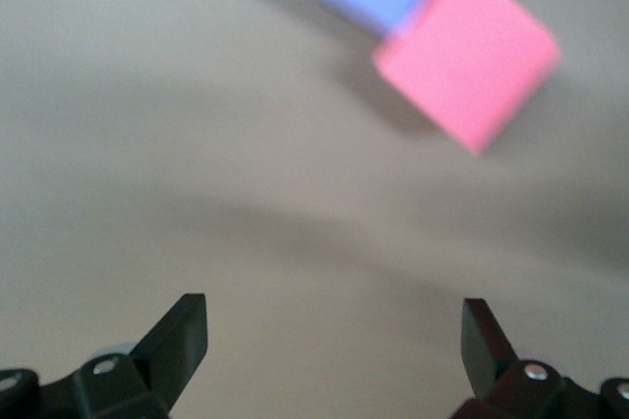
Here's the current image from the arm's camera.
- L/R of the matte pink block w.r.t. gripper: right
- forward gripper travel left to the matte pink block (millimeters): 38
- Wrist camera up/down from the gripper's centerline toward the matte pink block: up
